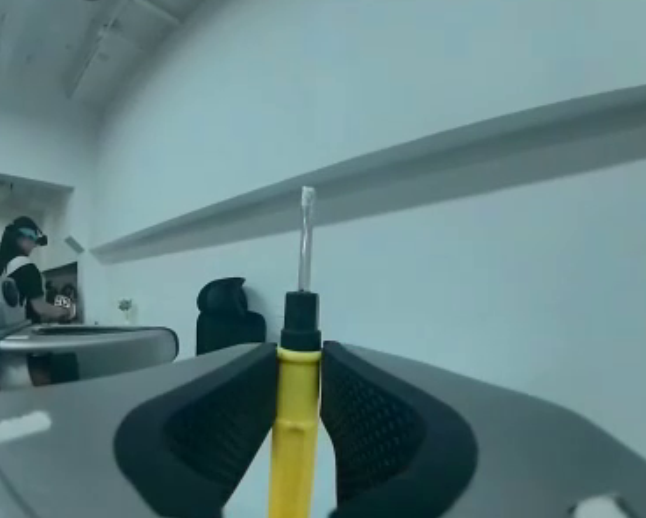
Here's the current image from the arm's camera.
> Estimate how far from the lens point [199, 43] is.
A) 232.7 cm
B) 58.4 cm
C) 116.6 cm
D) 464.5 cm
C)
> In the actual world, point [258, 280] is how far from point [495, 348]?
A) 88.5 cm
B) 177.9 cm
A)
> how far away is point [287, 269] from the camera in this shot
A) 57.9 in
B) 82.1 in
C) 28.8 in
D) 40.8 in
D)
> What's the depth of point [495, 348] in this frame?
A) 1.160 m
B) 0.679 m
B)
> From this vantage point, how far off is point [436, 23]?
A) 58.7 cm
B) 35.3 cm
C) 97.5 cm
A)
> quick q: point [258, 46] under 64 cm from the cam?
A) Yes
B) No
B)
